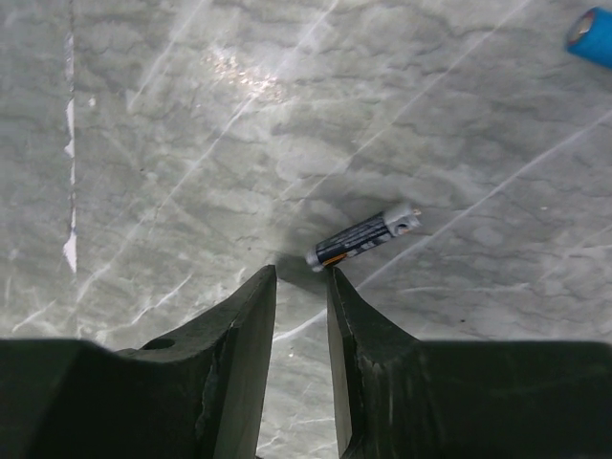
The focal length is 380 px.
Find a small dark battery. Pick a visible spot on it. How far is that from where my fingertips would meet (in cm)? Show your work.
Where the fingertips would meet: pixel (299, 274), depth ≈ 14.9 cm
Small dark battery: pixel (394, 222), depth ≈ 12.6 cm
Forward = object depth - fingertip depth = 12.6 - 14.9 = -2.3 cm
Right of the fingertips ≈ 3.3 cm
Down from the fingertips ≈ -2.0 cm
Total distance = √(forward² + right² + down²) = √((-2.3)² + 3.3² + (-2.0)²) = 4.5 cm
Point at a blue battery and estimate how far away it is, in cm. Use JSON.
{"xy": [589, 37], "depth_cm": 8.7}
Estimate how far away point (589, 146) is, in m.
0.108
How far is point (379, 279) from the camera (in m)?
0.148
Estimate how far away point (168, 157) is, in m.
0.136
